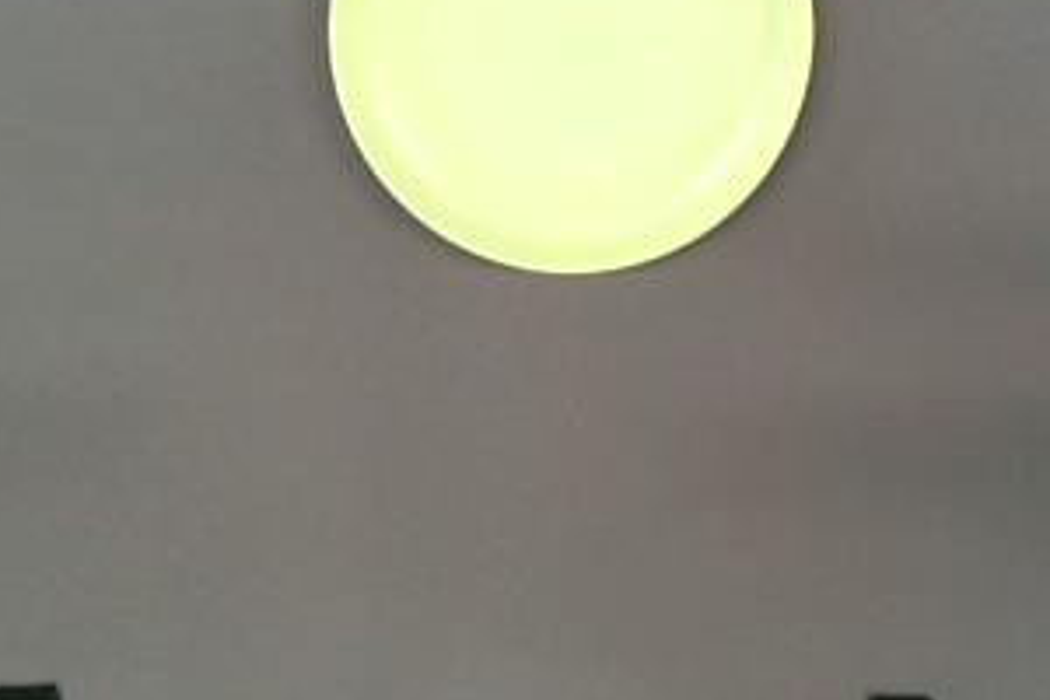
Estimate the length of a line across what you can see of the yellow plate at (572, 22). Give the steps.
Real size: about 18.5 cm
Edge pixels: (330, 29), (810, 29)
Size in the image = 810 - 330 = 480 px
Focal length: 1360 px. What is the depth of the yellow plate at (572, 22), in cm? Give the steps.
Depth = focal length * real size / size in the image = 1360 * 18.5 / 480 = 52.4 cm
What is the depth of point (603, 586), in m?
0.59
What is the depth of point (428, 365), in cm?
56.6
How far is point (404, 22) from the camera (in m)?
0.53
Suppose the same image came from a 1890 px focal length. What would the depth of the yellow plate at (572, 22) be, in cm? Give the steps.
Depth = focal length * real size / size in the image = 1890 * 18.5 / 480 = 72.8 cm
